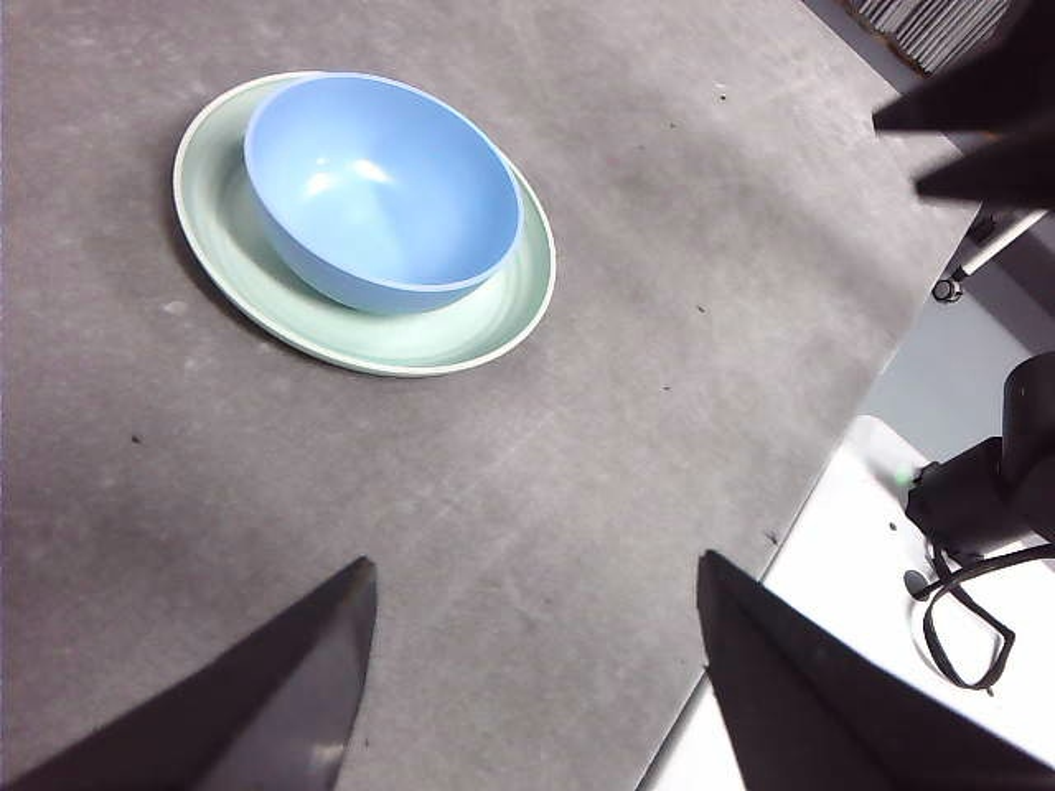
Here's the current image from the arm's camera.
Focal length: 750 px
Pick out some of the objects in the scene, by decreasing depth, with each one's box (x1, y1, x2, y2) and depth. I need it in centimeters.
1. blue bowl: [244, 74, 523, 313], 43.5 cm
2. light green plate: [173, 73, 556, 376], 37.5 cm

